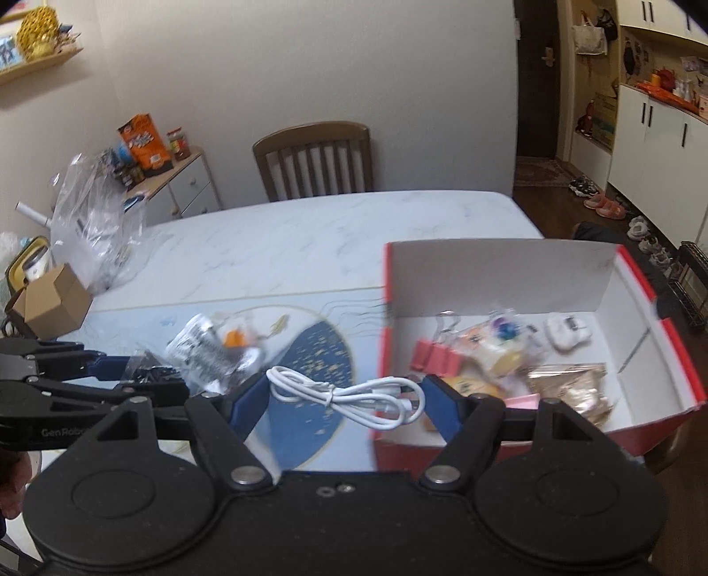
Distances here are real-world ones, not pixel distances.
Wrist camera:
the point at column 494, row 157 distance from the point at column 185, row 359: 51.2in.
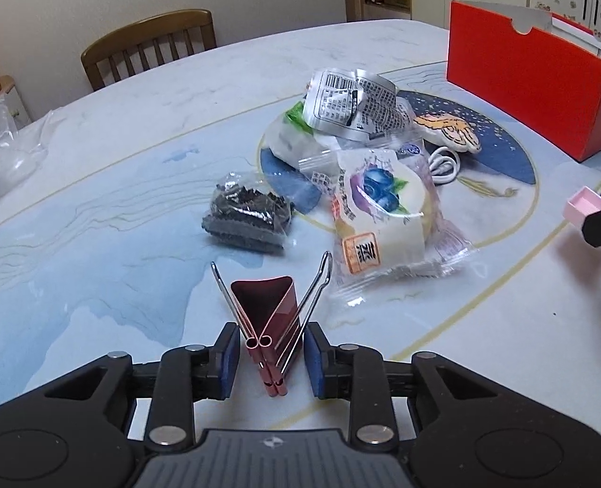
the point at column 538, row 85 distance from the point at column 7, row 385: 20.1in.
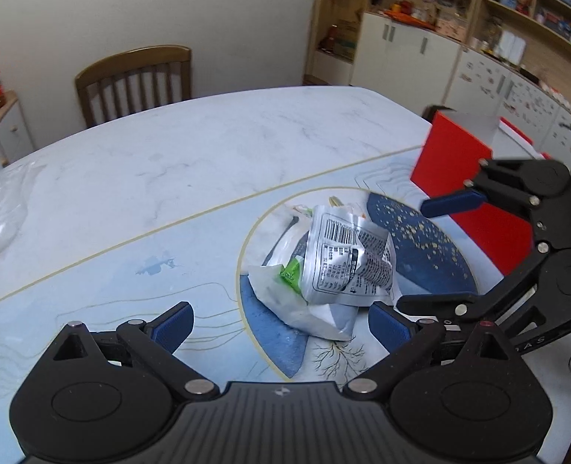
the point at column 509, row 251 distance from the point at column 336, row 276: 9.4in.
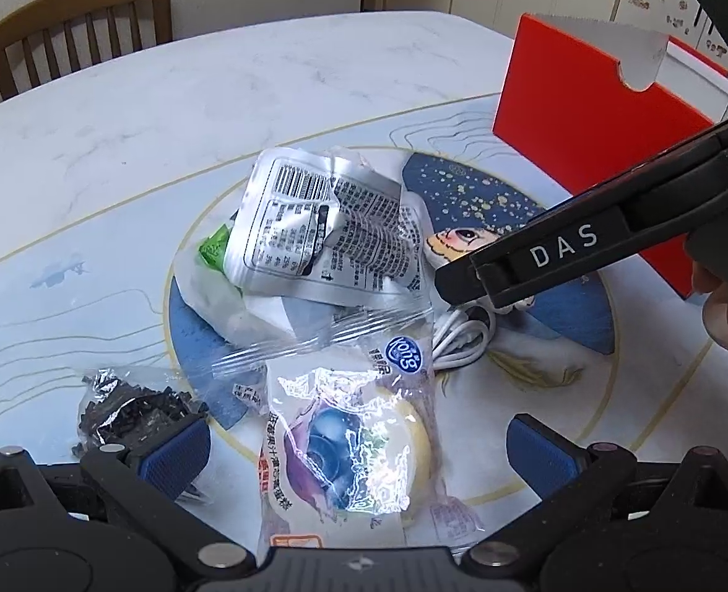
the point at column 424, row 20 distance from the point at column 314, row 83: 11.8in.
